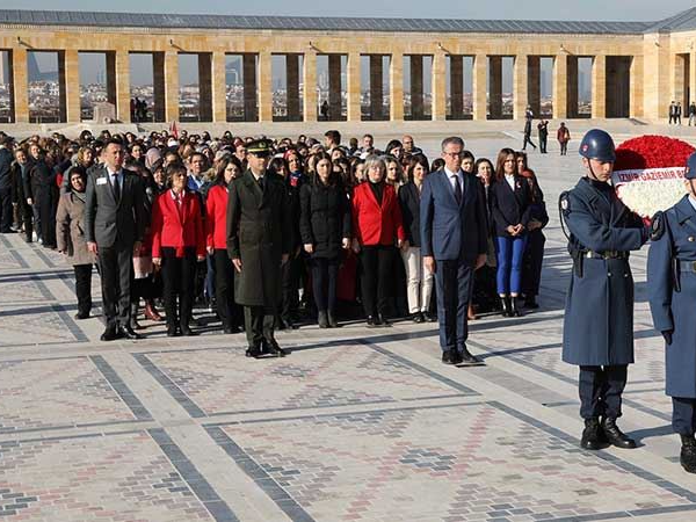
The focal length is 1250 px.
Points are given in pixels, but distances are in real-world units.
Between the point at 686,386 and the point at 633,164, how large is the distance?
139cm

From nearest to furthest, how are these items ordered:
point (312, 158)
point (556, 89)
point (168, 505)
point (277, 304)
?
point (168, 505), point (277, 304), point (312, 158), point (556, 89)

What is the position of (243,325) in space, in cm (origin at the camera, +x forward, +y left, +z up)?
(1171, 98, -60)

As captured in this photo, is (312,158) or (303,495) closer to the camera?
(303,495)

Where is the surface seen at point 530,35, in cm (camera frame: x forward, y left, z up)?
(6319, -925, 1142)

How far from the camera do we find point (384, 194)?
11683mm

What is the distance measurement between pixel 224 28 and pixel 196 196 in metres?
48.5

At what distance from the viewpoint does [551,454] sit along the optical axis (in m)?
7.30

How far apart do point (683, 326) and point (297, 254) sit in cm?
579

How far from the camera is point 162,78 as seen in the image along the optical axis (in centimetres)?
5979

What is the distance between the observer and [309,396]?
8.85m

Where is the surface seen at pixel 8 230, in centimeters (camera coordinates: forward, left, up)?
(2027, 547, 50)

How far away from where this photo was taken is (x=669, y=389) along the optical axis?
680cm

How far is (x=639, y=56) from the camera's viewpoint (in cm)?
6574

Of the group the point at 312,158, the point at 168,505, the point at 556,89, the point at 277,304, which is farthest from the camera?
the point at 556,89

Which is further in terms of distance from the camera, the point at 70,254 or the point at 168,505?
the point at 70,254

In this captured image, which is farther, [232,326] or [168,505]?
[232,326]

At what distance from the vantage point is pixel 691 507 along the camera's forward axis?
6260 millimetres

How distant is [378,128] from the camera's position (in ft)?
187

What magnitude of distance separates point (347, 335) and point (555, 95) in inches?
2126

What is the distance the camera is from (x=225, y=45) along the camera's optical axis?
192ft

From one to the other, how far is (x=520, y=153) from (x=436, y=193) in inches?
109

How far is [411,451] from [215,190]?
14.2 ft
